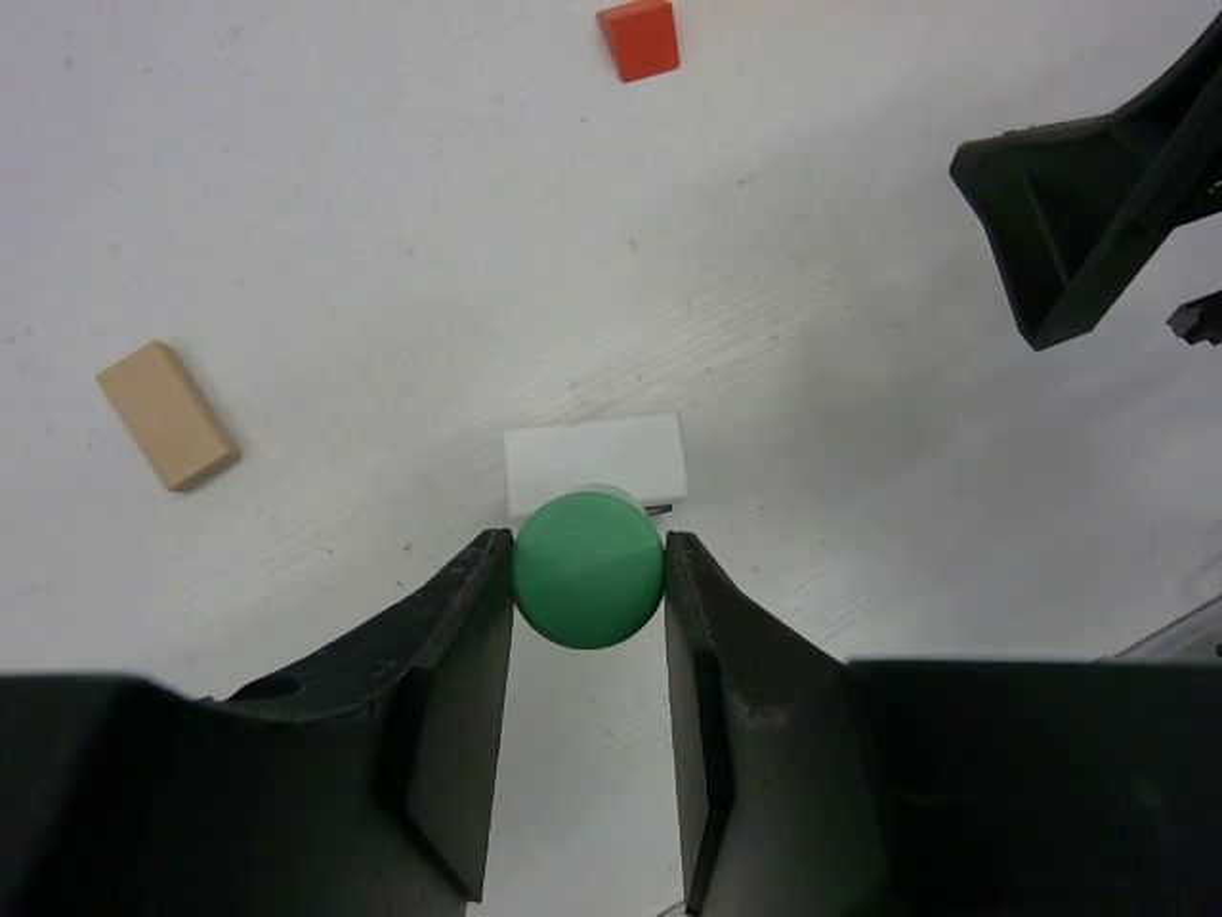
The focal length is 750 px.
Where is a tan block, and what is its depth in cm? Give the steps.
Location: (167, 415)
Opposite edges: (130, 355), (207, 476)
Apparent size = sqrt((207 - 130)**2 + (476 - 355)**2) = 143 px
Actual size ~ 6.1 cm
Distance from the camera = focal length * actual size / apparent size = 750 * 6.1 / 143 = 32.0 cm
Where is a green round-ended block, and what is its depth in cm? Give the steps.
Location: (587, 553)
Opposite edges: (588, 491), (588, 648)
Apparent size = 648 - 491 = 157 px
Actual size ~ 2.8 cm
Distance from the camera = focal length * actual size / apparent size = 750 * 2.8 / 157 = 13.4 cm
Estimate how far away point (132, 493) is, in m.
0.319
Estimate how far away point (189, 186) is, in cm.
33.6
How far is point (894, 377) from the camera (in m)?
0.349
